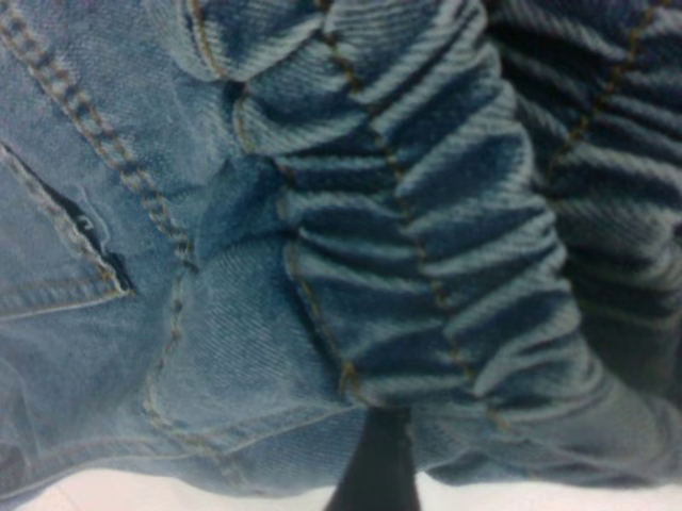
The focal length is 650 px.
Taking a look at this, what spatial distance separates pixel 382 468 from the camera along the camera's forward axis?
3.76 inches

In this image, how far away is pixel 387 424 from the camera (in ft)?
0.360
